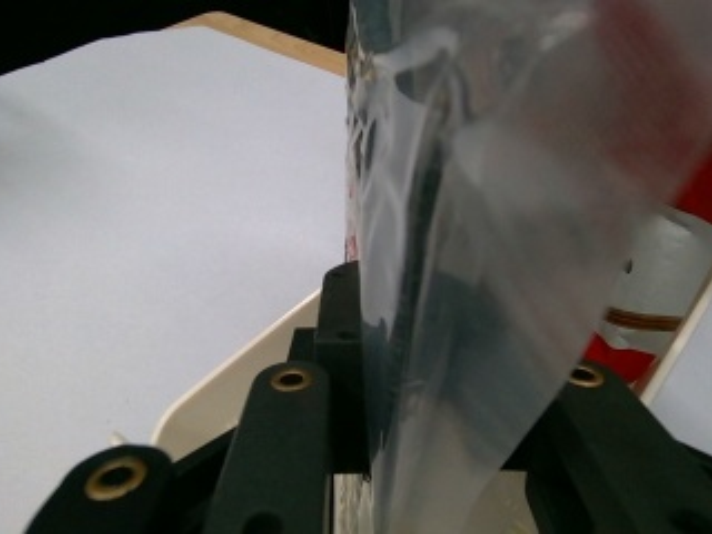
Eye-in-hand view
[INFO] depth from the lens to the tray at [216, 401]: 9 inches
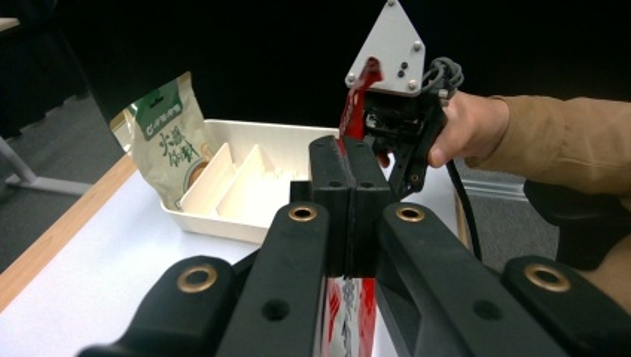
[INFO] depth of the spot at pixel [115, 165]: 23 inches
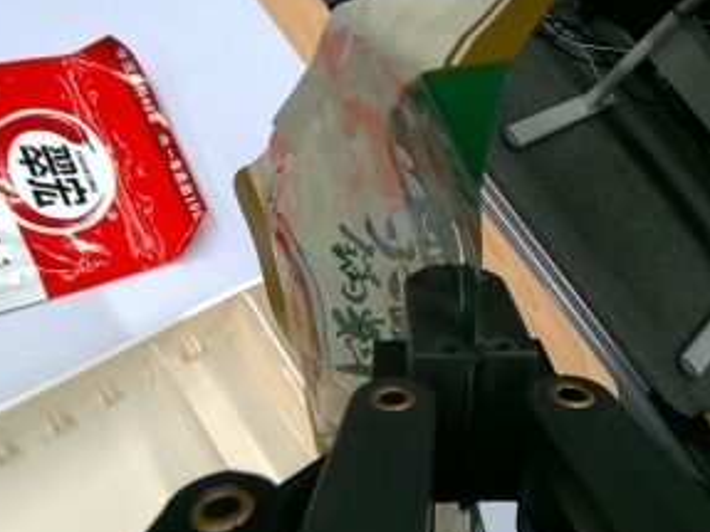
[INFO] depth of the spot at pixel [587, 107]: 62 inches
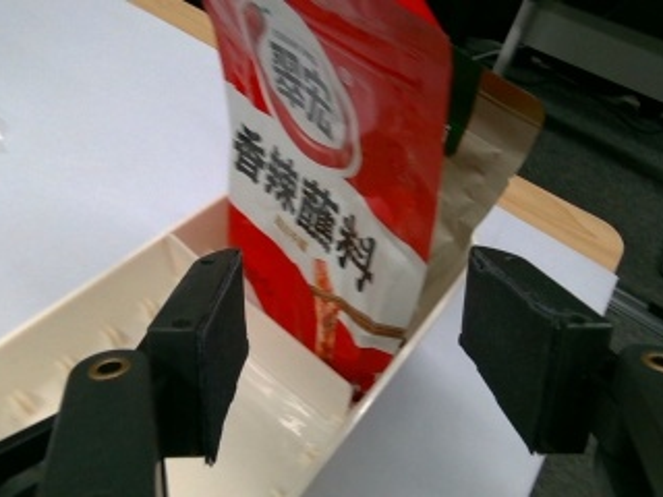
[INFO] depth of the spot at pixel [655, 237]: 53 inches
